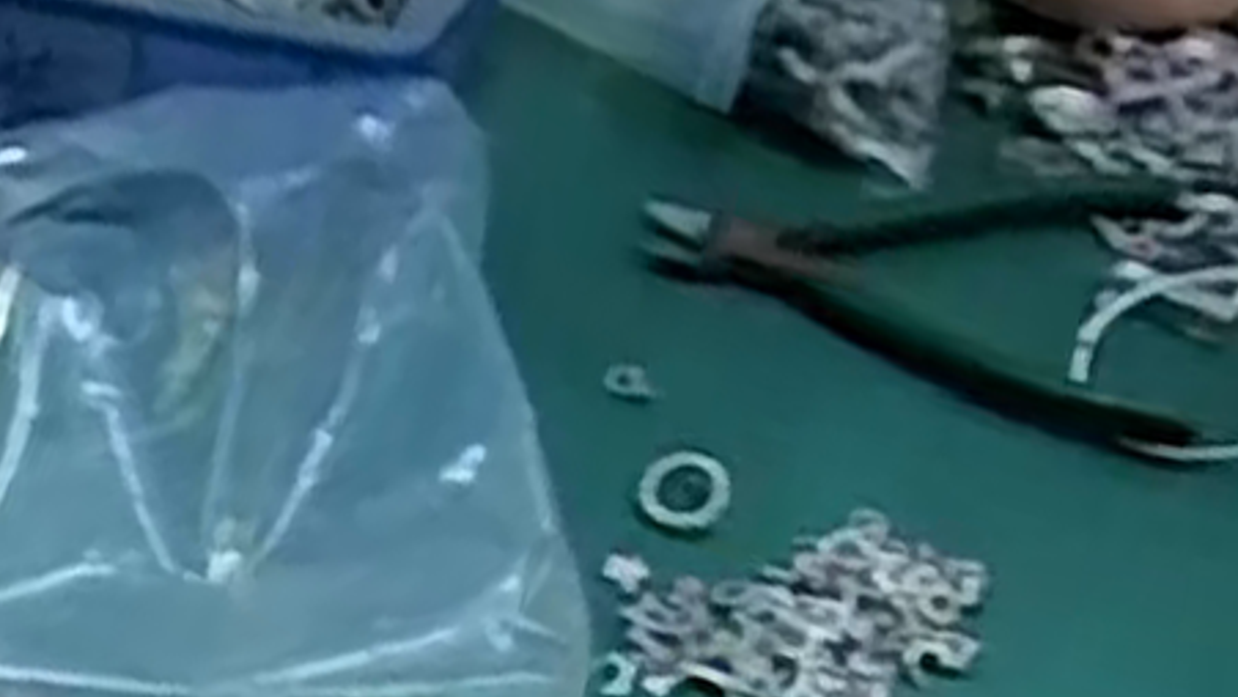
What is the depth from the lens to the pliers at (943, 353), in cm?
55.9
